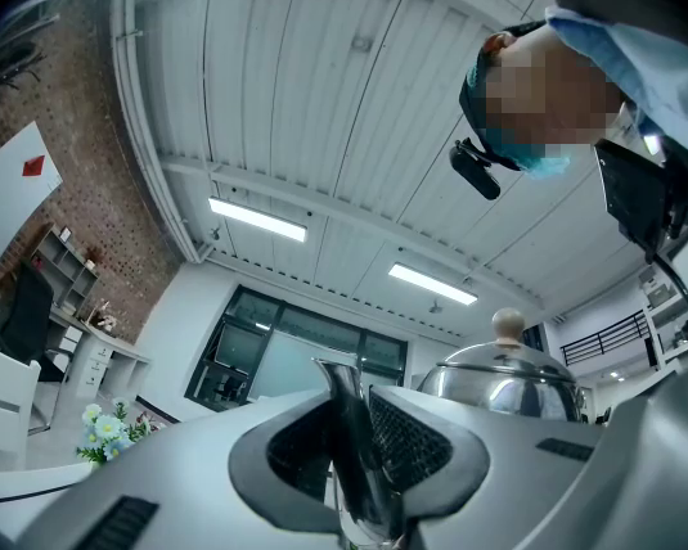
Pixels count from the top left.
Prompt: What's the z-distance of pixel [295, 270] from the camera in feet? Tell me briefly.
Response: 10.7 ft from the camera.

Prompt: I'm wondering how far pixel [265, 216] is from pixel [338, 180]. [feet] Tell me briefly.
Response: Roughly 2.7 ft in a straight line.

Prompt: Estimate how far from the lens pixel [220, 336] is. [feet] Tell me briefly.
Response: The camera is 9.8 ft from pixel [220, 336].

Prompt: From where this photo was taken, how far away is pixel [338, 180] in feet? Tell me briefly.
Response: 5.9 ft, roughly.

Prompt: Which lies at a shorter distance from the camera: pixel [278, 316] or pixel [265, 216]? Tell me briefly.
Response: The closer one is pixel [265, 216].

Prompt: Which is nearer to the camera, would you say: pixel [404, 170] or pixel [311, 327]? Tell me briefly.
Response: I'd say pixel [404, 170].

